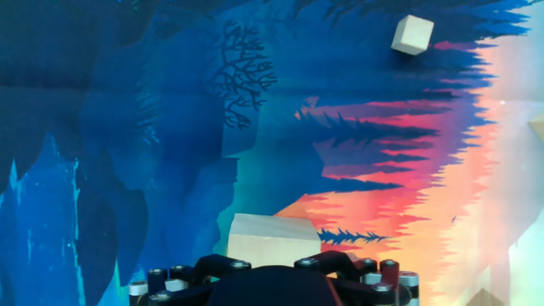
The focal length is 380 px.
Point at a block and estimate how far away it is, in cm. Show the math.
Position in the image: (270, 240)
Edge pixels: (229, 238), (320, 246)
Size in the image = √((320 − 229)² + (246 − 238)²) = 91 px
Actual size ≈ 5.8 cm
Depth = focal length × actual size ÷ size in the image = 380 × 5.8 ÷ 91 = 24.2 cm
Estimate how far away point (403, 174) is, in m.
0.303
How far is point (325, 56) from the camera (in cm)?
29.1
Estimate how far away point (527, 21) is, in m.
0.297
